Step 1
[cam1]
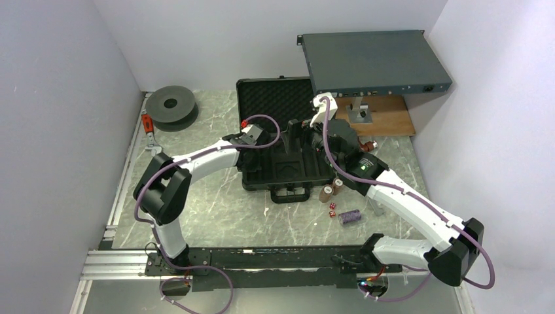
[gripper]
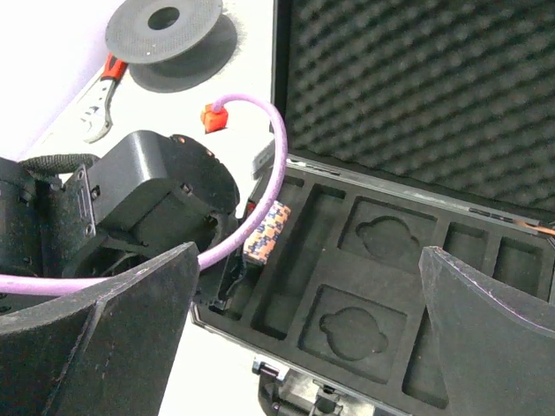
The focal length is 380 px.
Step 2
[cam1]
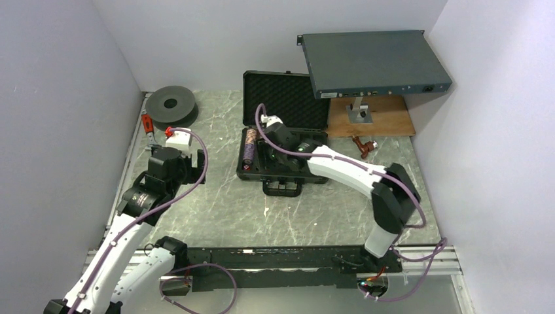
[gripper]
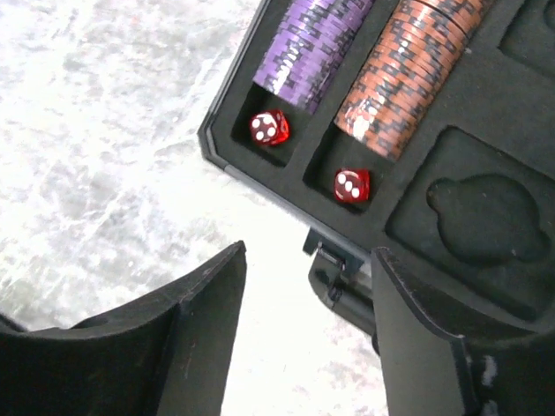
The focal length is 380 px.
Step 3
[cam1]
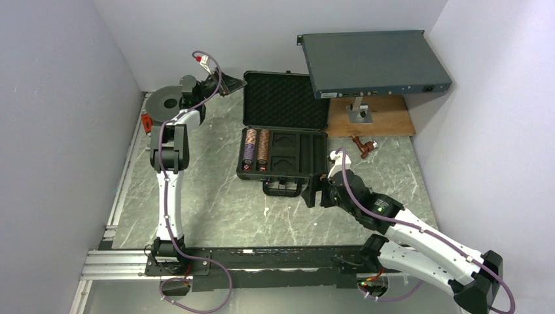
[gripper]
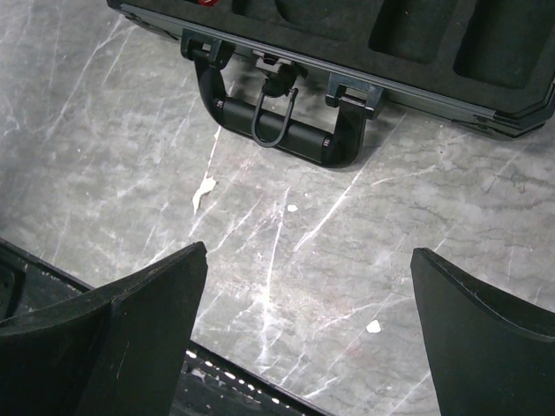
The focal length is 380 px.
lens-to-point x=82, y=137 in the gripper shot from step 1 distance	25.3 inches.
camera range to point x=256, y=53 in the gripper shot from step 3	10.0 inches.
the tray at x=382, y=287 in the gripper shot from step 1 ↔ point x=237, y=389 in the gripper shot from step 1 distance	7.6 inches.
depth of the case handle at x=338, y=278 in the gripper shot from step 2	9.0 inches.
